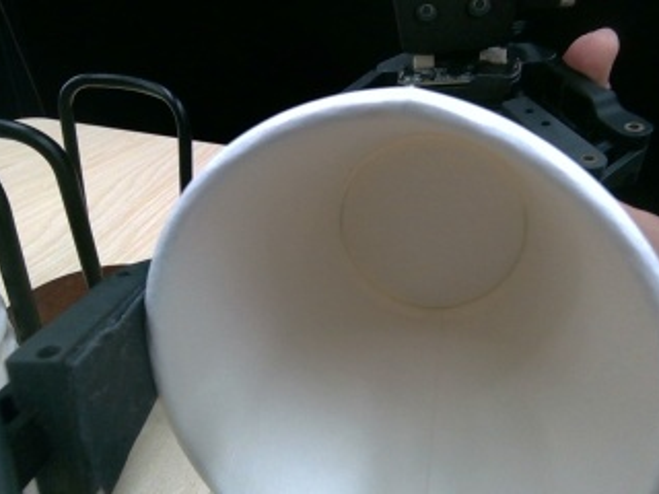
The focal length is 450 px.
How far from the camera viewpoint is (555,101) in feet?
0.56

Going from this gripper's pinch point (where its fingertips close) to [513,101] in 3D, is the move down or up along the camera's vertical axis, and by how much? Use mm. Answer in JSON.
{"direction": "up", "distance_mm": 64}

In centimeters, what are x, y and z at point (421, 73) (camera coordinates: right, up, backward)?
(3.9, 7.3, -18.8)

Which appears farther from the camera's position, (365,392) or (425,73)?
(425,73)

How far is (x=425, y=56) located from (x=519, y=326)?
0.451 ft

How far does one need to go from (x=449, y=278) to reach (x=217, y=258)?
0.06m

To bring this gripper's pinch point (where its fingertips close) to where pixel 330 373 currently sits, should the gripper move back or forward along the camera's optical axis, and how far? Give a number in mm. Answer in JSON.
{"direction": "back", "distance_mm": 21}

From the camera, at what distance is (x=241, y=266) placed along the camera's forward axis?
0.08 metres

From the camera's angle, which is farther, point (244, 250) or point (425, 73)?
point (425, 73)

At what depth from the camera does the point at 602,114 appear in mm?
144

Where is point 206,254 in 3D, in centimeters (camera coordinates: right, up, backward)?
(-1.9, -0.1, -7.1)

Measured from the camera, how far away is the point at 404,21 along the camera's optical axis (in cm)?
17.8

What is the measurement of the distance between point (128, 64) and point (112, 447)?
1.28m

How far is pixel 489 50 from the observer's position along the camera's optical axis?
0.18 m

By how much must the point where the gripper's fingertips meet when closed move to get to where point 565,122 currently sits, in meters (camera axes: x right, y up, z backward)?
(0.074, 0.052, -0.045)

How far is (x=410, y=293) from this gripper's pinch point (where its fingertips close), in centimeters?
1.2

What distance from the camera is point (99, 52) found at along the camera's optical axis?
45.56 inches

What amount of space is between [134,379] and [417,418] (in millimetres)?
53

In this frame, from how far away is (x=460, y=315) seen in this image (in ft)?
0.35

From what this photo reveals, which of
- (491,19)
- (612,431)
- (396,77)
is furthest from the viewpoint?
(396,77)

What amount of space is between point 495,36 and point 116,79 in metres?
0.17

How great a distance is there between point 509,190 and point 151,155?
18.69 inches

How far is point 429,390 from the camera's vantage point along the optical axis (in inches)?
3.58

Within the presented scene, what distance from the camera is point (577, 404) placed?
6.8 centimetres

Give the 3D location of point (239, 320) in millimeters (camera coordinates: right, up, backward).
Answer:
(-16, -13, -81)

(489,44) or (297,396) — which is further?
(489,44)

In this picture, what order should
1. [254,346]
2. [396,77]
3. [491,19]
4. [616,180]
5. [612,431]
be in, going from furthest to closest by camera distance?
[396,77] → [491,19] → [616,180] → [254,346] → [612,431]
